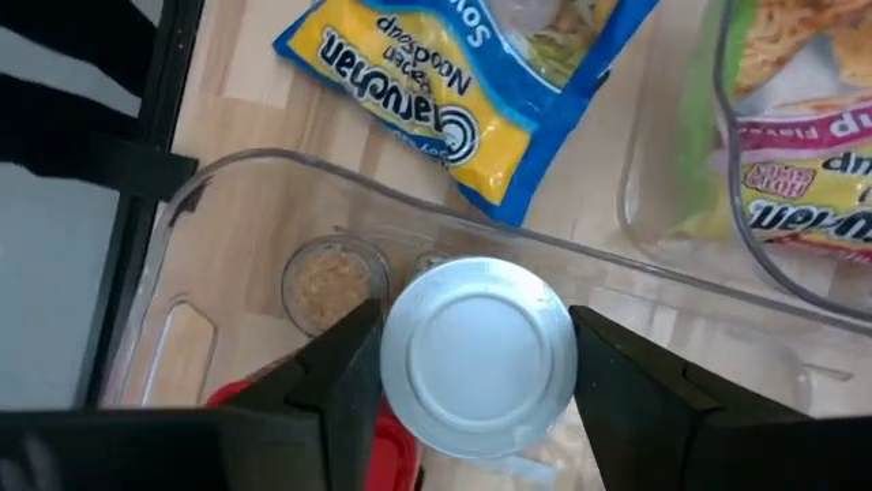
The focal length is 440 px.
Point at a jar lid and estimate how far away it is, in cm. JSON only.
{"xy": [480, 360], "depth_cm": 9.4}
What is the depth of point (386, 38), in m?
0.183
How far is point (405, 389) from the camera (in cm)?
9.5
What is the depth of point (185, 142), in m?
0.221
